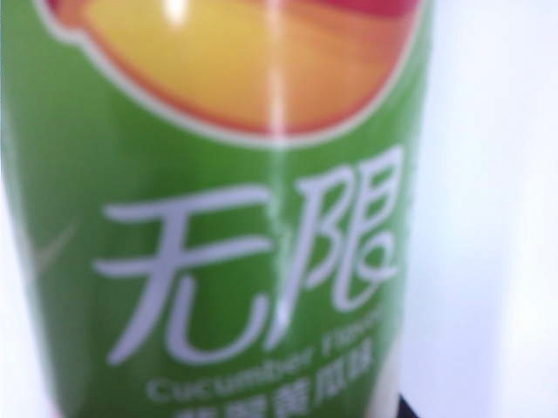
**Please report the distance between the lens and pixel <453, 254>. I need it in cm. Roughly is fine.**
11 cm

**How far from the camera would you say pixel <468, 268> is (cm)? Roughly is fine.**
11 cm

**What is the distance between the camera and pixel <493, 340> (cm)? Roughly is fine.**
11 cm

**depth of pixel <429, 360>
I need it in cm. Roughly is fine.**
12 cm

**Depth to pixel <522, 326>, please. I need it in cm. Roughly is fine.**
11 cm

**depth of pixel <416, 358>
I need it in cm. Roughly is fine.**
12 cm

